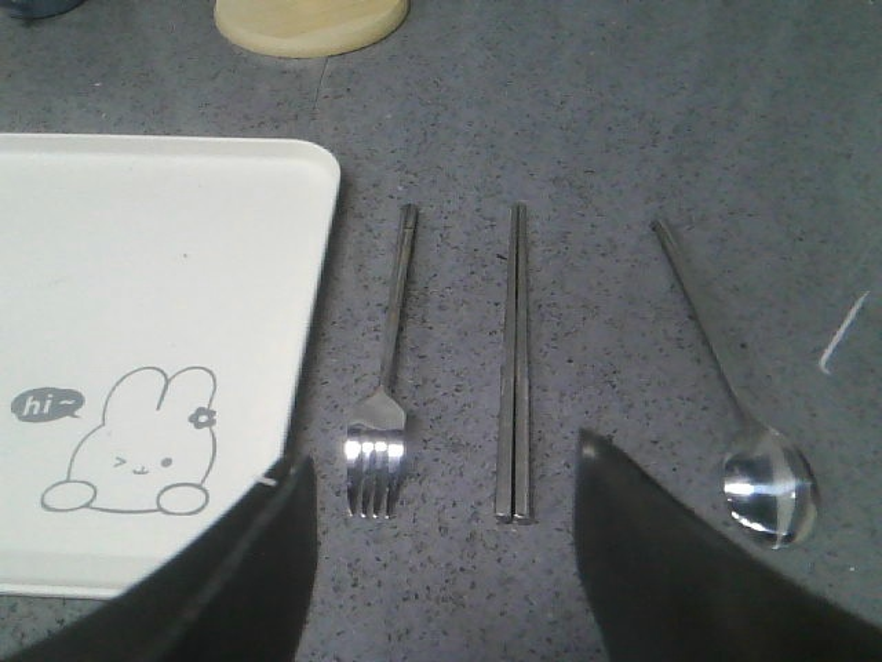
<question>If the spoon at 766,477 were nudged toward the picture's centre line, which way would it travel, left or right?</question>
<answer>Left</answer>
<question>To pan the camera from the fork at 387,388 toward the spoon at 766,477, which way should it not turn, left or right?</question>
<answer>Left</answer>
<question>To centre the tray at 152,276 in the photo, should the tray at 152,276 be slid right or left, as seen from the camera?</question>
<answer>Right</answer>
